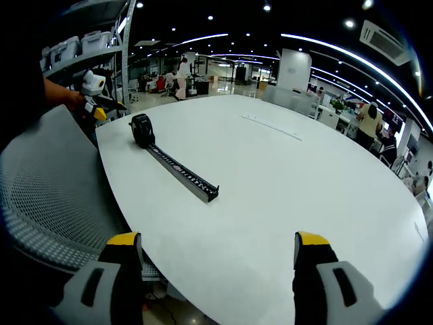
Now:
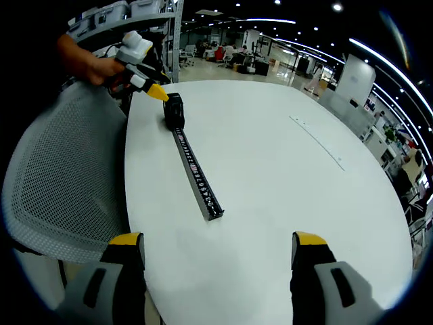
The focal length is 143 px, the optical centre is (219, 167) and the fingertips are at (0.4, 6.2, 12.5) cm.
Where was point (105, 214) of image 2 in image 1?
[103, 223]
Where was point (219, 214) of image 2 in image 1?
[215, 192]
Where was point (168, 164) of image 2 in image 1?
[152, 173]
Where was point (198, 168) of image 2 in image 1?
[181, 166]
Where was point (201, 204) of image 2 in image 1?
[196, 190]
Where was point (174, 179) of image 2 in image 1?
[162, 182]
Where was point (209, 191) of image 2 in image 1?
[198, 179]
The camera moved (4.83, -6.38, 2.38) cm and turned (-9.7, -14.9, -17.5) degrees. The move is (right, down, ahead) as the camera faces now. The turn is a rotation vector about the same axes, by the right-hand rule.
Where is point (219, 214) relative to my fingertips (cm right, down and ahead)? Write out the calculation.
Match in image 1: (215, 192)
Lens distortion: small
Corrected for the turn = (215, 192) rotated by (9.7, 14.9, 17.5) degrees = (248, 171)
Shift in y = 171 - 214 = -43 px
Pixels from centre = 171 - 167 = 4 px
Depth = (focal length * move down - pixels from centre * move ahead) / shift = (143 * (-6.38) - 4 * 2.38) / (-43) = (-912.34 - 9.52) / (-43) = -921.86 / (-43) = 21.4 cm
Right of the camera: about 0.1 cm
Down from the camera: about 7.3 cm
Offset = (right, down, depth) - fingertips = (0.1, 7.3, 21.4) - (0.4, 6.2, 12.5) = (-0.3, 1.1, 8.9) cm
Between the fingers? no
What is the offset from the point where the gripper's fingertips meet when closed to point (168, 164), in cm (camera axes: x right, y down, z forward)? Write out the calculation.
Match in image 1: (152, 173)
Lens distortion: too large to triangulate
Depth by eye: about 28.0 cm
Right of the camera: about -10.4 cm
Down from the camera: about -0.5 cm
Offset = (right, down, depth) - fingertips = (-10.4, -0.5, 28.0) - (0.4, 6.2, 12.5) = (-10.8, -6.7, 15.5) cm
Between the fingers? no
